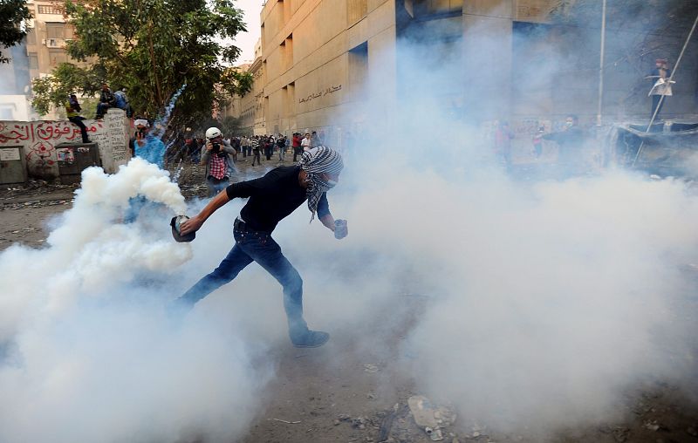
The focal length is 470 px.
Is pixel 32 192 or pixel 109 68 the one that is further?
pixel 109 68

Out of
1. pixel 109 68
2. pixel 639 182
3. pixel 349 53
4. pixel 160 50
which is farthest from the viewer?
pixel 349 53

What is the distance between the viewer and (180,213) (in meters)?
2.75

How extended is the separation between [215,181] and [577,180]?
497cm

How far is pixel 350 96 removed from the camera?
2164cm

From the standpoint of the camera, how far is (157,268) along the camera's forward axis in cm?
262

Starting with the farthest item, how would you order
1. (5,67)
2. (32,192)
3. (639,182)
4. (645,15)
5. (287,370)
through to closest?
(5,67) > (32,192) > (645,15) > (639,182) > (287,370)

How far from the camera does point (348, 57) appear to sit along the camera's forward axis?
2153 cm

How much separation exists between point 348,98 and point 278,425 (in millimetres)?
20816

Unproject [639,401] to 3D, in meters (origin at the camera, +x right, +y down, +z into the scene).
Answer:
(1.35, 0.84, 2.18)

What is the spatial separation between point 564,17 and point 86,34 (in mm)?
14189

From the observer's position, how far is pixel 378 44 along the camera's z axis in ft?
57.5

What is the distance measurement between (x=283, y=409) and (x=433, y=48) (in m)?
14.1

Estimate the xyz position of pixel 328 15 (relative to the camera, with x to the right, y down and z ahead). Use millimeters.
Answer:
(-1072, -10792, 24438)

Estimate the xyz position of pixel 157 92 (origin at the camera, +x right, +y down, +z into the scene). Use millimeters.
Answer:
(-6180, -4181, 15078)

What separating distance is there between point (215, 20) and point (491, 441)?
16.3 meters

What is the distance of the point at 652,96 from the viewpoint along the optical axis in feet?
25.4

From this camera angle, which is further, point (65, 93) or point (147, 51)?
point (65, 93)

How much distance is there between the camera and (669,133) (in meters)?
6.39

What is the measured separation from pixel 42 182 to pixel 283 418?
11417 millimetres

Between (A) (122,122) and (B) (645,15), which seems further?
(A) (122,122)

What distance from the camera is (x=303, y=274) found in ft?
13.2

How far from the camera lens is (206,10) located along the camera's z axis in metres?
15.6
